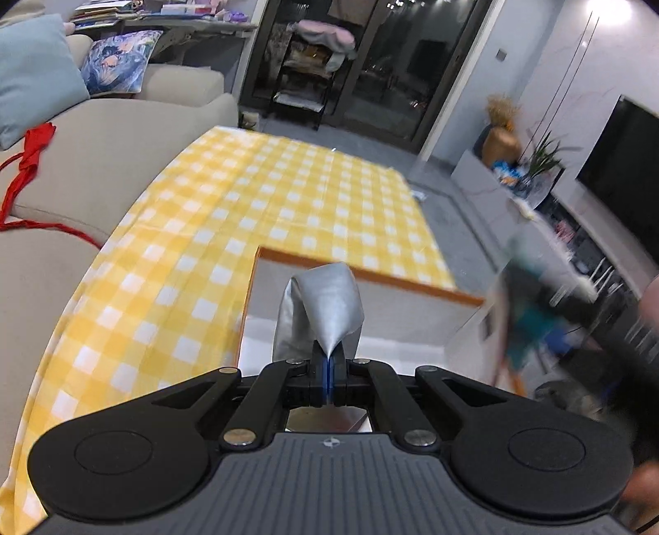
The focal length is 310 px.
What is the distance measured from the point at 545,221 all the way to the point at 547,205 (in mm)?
145

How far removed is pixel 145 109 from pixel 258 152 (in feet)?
1.461

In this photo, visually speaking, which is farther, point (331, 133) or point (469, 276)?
point (331, 133)

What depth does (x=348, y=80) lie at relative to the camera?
6.960 feet

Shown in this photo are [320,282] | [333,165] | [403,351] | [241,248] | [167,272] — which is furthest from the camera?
[333,165]

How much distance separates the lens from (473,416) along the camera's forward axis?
0.061 metres

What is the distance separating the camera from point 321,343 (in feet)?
0.376

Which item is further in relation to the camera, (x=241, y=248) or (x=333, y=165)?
(x=333, y=165)

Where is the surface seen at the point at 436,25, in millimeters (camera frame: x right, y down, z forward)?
(882, -2064, 1804)

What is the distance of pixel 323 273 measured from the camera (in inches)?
5.31

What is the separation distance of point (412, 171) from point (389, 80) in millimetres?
869

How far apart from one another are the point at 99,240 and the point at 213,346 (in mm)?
284

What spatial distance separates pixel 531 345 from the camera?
0.499 ft

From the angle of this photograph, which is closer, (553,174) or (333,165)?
(333,165)

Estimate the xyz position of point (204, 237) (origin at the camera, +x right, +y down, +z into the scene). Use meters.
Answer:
(-0.190, -0.056, 0.438)

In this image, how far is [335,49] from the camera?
171.9 cm

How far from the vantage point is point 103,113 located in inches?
25.04

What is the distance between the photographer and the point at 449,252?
1.495m

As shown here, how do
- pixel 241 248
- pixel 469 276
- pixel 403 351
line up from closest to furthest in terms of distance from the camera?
pixel 403 351
pixel 241 248
pixel 469 276

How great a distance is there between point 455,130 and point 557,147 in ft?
3.296

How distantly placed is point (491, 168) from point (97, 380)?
8.251ft

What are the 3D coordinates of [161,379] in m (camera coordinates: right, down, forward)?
(-0.175, 0.109, 0.272)

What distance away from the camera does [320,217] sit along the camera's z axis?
579 mm
